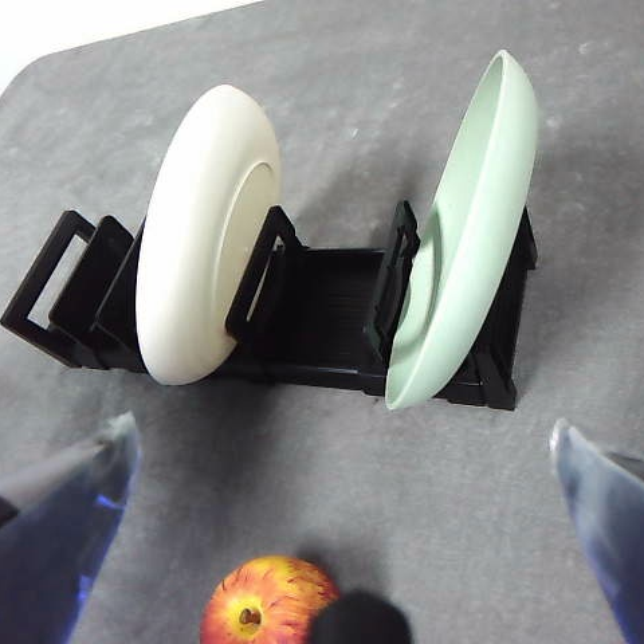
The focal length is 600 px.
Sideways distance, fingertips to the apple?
3.9 centimetres left.
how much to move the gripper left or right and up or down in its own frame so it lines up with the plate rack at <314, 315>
The sideways and vertical offset from the gripper's axis to the plate rack at <314, 315> is 2.7 centimetres left and 9.4 centimetres down.
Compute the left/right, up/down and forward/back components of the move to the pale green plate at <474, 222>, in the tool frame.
The gripper should go 5.1 centimetres right, 2.1 centimetres up and 12.9 centimetres forward.
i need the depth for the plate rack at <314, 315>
Around 46.9 centimetres.
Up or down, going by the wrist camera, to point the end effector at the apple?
Down.
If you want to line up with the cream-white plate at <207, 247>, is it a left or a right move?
I'd say left.
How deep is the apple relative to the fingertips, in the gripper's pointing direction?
The apple: 11.6 centimetres.
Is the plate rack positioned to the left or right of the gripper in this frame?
Left for the plate rack.
